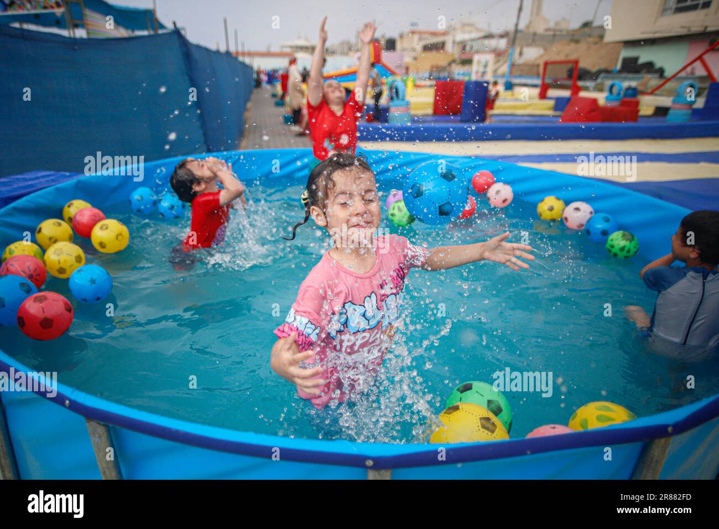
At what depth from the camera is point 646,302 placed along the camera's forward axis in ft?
11.4

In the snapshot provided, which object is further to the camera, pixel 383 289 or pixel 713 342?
pixel 713 342

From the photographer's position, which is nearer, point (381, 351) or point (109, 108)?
point (381, 351)

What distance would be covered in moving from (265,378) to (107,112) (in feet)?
17.7

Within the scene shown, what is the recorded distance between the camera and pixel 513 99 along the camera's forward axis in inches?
668

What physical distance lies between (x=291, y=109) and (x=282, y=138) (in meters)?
2.59

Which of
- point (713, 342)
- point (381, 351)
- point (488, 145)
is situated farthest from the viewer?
point (488, 145)

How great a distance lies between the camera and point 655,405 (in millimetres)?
2480

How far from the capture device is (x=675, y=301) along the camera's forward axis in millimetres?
2689

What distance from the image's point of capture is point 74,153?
19.6 ft

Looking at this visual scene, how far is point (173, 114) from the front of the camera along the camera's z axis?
664 cm

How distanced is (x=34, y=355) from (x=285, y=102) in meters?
17.1

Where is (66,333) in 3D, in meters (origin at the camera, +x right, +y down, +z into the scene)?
(-2.10, 0.50, 3.06)

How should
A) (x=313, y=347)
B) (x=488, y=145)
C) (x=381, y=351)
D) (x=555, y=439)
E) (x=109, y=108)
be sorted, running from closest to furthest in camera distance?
(x=555, y=439), (x=313, y=347), (x=381, y=351), (x=109, y=108), (x=488, y=145)

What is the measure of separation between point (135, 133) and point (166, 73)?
1013 mm

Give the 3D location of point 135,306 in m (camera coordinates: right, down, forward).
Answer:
(-1.80, 0.34, 3.45)

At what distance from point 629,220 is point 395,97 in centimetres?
1269

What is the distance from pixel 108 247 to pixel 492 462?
13.4ft

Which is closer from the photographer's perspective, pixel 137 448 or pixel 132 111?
pixel 137 448

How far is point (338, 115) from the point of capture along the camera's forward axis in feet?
16.5

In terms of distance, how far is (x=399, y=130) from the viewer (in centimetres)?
822

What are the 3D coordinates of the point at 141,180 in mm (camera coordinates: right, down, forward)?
(-2913, -1126, 5715)

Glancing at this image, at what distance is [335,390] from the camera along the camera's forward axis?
2174 millimetres
